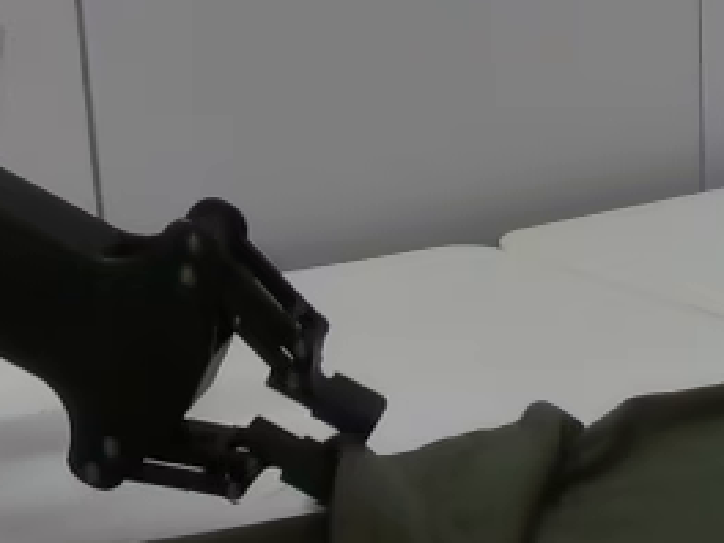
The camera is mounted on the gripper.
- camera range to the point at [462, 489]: 0.554m
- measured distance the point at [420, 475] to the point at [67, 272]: 0.145m
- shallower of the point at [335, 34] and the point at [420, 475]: The point at [420, 475]
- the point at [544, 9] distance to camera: 0.981m
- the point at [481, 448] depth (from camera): 0.591m
